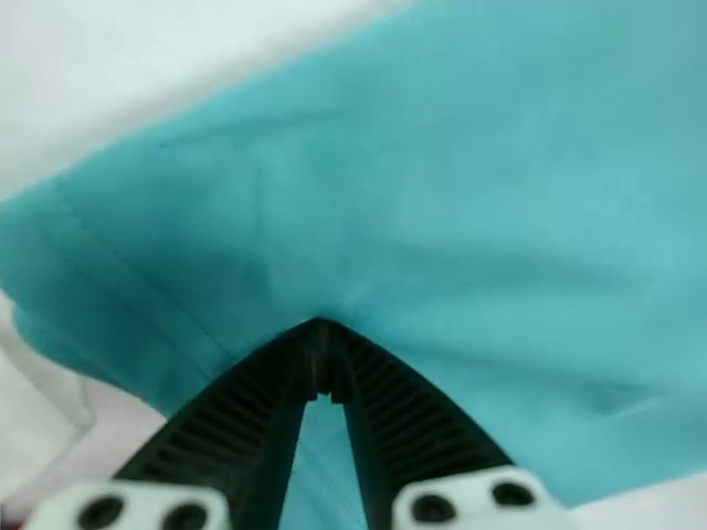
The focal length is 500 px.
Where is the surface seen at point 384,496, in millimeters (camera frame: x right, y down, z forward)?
(5, 36, 79)

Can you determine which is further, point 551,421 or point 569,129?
point 551,421

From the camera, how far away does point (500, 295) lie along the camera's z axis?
12.2 centimetres

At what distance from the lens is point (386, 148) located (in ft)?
0.355

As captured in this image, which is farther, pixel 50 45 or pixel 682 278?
pixel 682 278

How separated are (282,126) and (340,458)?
91mm

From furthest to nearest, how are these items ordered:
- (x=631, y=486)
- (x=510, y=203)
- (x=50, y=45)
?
(x=631, y=486)
(x=510, y=203)
(x=50, y=45)

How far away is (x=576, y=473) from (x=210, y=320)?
4.54 inches

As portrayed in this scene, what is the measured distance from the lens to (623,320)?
0.125 metres

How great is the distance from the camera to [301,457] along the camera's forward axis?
0.140 m

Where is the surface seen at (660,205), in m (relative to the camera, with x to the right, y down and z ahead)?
(0.069, -0.013, 0.112)

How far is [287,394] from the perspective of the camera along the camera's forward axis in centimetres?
10.0

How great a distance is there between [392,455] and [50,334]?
8.0 cm

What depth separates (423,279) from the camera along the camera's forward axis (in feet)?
0.395

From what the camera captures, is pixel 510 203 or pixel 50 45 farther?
pixel 510 203

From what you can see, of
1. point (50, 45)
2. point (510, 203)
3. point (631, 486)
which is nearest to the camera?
point (50, 45)

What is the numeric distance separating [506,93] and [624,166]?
3.1cm

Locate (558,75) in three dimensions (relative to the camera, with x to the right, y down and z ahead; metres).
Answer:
(0.042, -0.039, 0.102)

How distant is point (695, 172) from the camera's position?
0.108m

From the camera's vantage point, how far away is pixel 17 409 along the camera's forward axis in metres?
0.102

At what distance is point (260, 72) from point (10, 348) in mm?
80

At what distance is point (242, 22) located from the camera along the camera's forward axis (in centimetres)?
9.0

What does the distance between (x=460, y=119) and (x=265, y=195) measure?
0.045 metres
